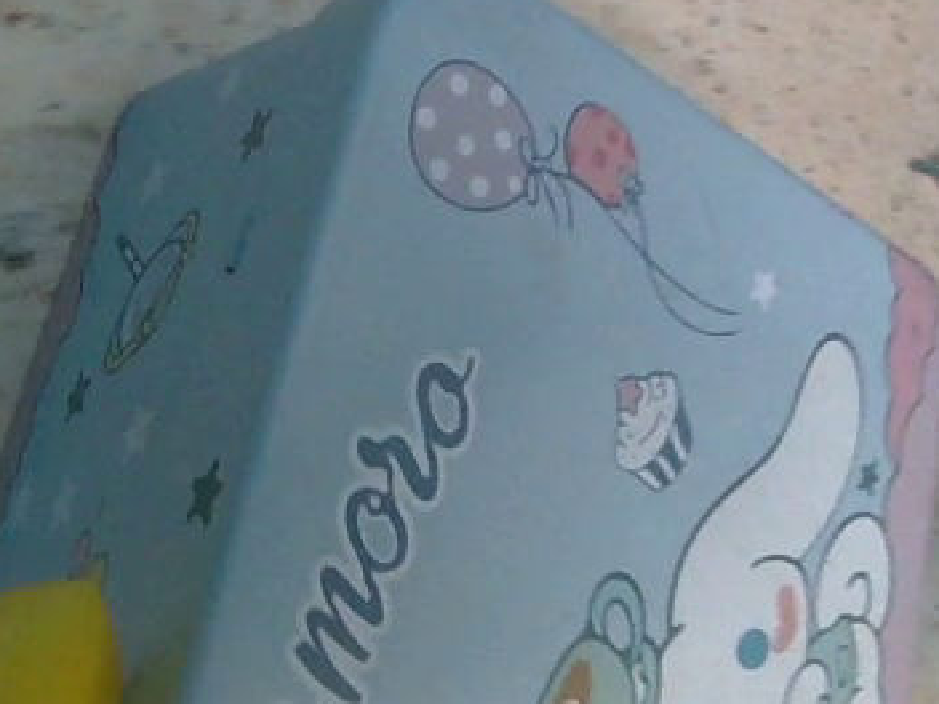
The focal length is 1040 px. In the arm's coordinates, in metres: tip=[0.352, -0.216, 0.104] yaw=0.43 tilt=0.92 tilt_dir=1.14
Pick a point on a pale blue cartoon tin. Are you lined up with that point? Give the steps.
Pale blue cartoon tin: pixel (478, 422)
Where the gripper would land, going straight down: (423, 604)
Error right in the picture ≈ 0.007 m
Error up in the picture ≈ 0.018 m
Picture right, in the arm's axes = (cos(yaw), sin(yaw)) = (cos(0.43), sin(0.43)) = (0.909, 0.417)
Picture up, in the arm's axes = (-sin(yaw), cos(yaw)) = (-0.417, 0.909)
Move = error right · picture right + error up · picture up = 0.007 · (0.909, 0.417) + 0.018 · (-0.417, 0.909) = (-0.001, 0.019) m
Goal = tip + move = (0.352, -0.216) + (-0.001, 0.019) = (0.351, -0.197) m
Distance to move = √((-0.001)² + 0.019²) = 0.019 m
Lined up (within 0.02 m)? 0.019 < 0.02, so yes
